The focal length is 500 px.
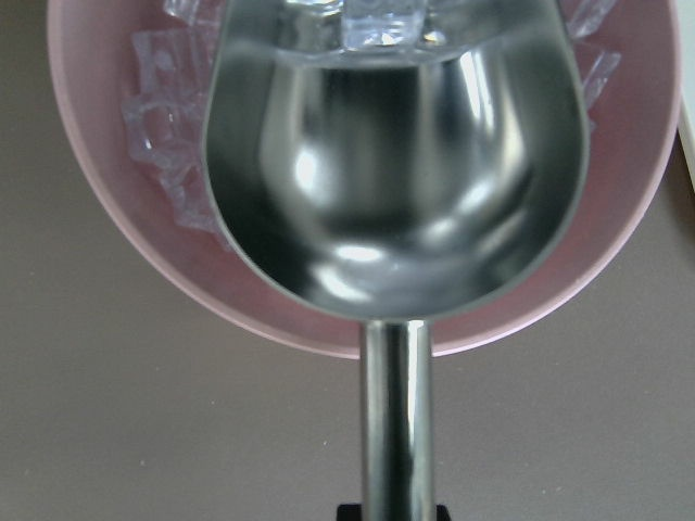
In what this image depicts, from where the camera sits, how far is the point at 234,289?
0.155m

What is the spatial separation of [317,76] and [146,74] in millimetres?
80

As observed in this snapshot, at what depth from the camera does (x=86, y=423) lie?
0.226 m

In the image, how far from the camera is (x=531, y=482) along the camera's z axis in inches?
10.06

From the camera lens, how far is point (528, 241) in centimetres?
12.9

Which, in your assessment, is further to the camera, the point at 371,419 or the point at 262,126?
the point at 262,126

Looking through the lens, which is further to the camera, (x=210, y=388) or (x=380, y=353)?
(x=210, y=388)

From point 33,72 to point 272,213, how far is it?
6.74 inches

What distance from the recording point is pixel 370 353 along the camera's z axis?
0.113 metres

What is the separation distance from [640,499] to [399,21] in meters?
0.270

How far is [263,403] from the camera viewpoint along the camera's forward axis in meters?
0.237

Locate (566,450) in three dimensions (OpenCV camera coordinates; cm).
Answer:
(11.2, 9.9, 25.9)

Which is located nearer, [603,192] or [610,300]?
[603,192]

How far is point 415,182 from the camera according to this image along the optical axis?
0.131 m

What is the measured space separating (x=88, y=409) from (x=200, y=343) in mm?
57

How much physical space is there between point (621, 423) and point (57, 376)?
0.279 metres

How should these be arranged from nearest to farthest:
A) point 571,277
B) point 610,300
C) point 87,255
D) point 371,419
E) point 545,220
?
point 371,419 < point 545,220 < point 571,277 < point 87,255 < point 610,300

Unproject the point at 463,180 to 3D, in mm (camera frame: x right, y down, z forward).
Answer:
(30, -21, 132)

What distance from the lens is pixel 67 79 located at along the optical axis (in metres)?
0.137

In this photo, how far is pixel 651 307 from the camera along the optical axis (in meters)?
0.268

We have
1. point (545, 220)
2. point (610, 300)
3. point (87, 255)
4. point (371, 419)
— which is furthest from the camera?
point (610, 300)

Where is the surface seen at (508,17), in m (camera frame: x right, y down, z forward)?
(0.042, -0.063, 0.132)
